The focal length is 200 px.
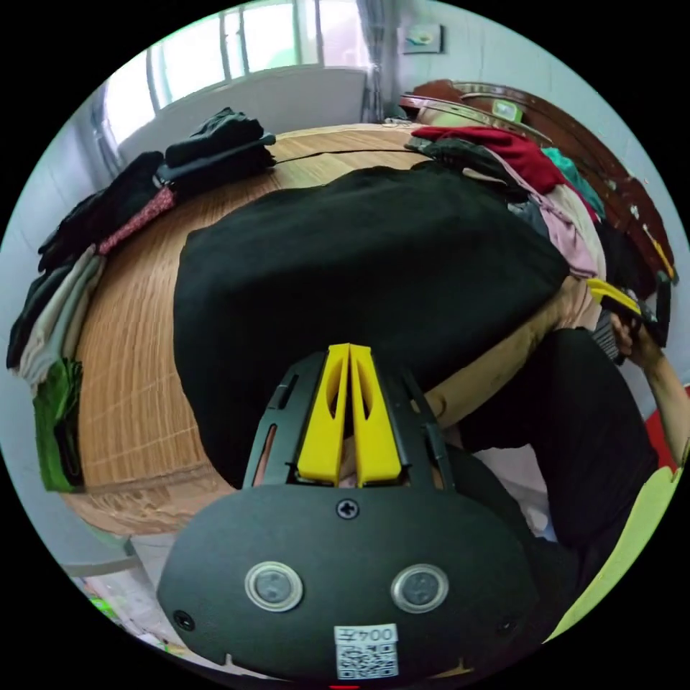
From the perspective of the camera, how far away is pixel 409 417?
7.9 cm

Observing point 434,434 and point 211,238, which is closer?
point 434,434

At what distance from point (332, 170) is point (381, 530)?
2.481ft

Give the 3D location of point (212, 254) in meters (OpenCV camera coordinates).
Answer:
(-0.204, -0.146, 0.244)

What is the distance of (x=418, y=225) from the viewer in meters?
0.274

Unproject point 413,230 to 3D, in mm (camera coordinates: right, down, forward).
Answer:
(99, -184, 267)

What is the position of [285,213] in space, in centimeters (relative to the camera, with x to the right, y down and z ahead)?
(-11.3, -25.1, 30.9)

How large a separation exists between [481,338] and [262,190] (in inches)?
25.04

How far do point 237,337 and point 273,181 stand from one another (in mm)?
589

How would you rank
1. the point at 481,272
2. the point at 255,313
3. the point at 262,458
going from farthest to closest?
the point at 481,272 → the point at 255,313 → the point at 262,458

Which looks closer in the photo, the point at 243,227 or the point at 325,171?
the point at 243,227

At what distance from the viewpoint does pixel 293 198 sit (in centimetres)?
34.1

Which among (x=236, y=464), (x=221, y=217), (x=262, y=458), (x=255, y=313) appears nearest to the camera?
(x=262, y=458)

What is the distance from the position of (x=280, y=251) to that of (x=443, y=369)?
0.795ft

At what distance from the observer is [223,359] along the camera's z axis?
172mm

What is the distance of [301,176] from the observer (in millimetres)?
468

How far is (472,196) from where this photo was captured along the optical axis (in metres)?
0.353

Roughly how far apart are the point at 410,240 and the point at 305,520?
1.018ft

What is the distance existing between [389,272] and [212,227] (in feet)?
1.171

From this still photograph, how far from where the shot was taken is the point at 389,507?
46 millimetres

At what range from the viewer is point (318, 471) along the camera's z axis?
0.060 meters

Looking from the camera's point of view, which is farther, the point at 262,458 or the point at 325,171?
the point at 325,171

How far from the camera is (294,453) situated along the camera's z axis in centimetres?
6.5
